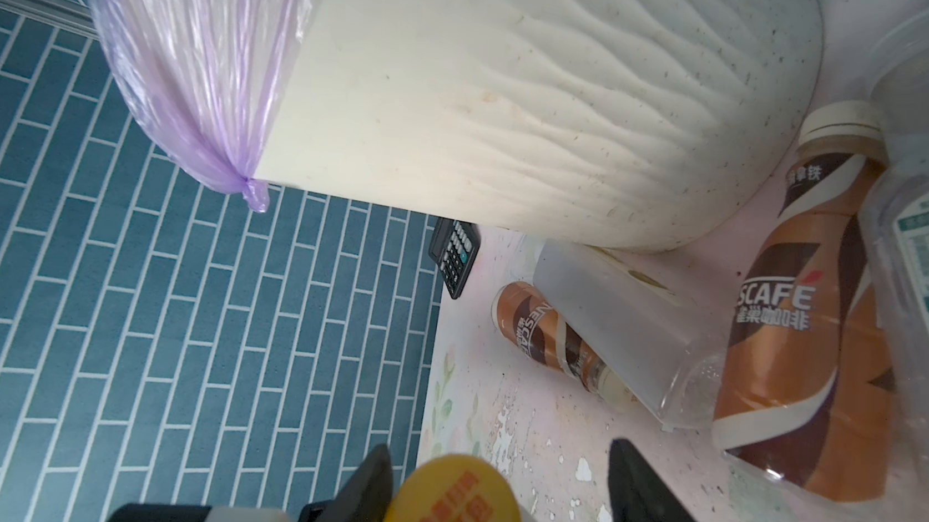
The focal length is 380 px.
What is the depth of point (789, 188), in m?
0.19
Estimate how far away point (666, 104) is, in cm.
18.0
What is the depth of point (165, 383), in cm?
62.1
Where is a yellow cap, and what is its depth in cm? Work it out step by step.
Pixel: (450, 508)
Edge pixels: (388, 508), (520, 508)
Size in pixels = 520 − 388 = 132 px
Actual size ≈ 2.7 cm
Depth = focal length × actual size ÷ size in pixels = 380 × 2.7 ÷ 132 = 7.8 cm
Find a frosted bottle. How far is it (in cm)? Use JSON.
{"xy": [619, 312], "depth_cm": 24.4}
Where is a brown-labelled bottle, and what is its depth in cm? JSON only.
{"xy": [808, 312], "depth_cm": 15.2}
